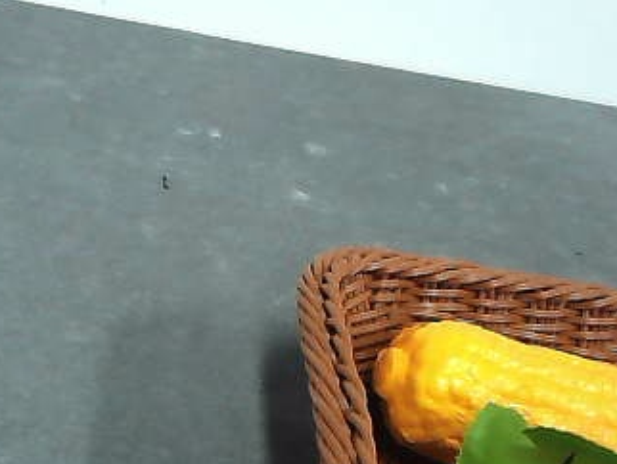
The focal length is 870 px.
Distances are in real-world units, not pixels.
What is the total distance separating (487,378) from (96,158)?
285 millimetres

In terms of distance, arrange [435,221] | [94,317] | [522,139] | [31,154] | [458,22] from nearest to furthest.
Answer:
[94,317], [31,154], [435,221], [522,139], [458,22]

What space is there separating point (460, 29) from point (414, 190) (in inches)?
10.38

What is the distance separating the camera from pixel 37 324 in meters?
0.341

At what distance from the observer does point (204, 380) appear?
0.337 m

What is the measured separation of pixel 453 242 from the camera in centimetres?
50.0

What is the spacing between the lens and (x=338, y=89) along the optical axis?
0.689 metres

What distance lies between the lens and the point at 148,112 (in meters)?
0.562

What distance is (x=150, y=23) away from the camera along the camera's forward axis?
2.386ft

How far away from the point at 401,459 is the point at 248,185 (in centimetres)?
23.5

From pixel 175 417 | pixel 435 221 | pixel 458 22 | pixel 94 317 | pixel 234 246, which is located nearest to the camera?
pixel 175 417

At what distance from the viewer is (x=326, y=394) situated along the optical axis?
0.802ft

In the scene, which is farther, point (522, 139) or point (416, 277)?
point (522, 139)

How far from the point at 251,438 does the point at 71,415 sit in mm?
66

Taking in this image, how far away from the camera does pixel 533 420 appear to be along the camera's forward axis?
28.0 centimetres

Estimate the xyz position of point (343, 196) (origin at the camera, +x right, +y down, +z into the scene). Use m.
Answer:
(0.020, -0.021, 0.520)

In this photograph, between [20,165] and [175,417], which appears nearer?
[175,417]

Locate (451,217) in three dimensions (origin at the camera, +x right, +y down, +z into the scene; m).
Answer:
(0.083, -0.008, 0.529)

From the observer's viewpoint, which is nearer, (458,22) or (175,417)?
(175,417)

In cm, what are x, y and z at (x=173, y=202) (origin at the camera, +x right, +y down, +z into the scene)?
(-7.2, -1.6, 46.3)

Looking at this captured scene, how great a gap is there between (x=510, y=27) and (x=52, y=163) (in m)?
0.448

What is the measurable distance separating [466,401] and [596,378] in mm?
48

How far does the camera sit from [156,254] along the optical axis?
1.353 feet
